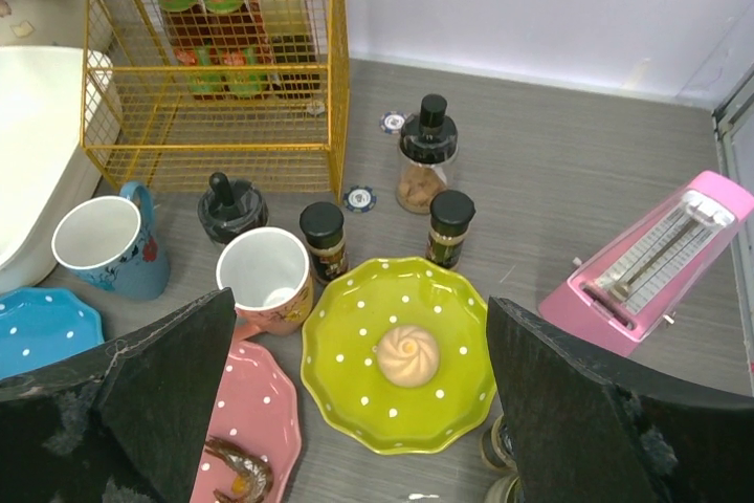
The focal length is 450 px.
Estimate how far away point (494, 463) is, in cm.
38.3
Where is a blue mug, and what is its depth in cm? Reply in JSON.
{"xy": [128, 254], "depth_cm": 41.3}
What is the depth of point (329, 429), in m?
0.425
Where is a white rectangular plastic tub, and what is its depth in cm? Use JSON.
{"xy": [7, 172], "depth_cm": 59.6}
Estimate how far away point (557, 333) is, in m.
0.107
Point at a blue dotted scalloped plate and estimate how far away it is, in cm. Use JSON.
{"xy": [32, 327], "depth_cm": 47.8}
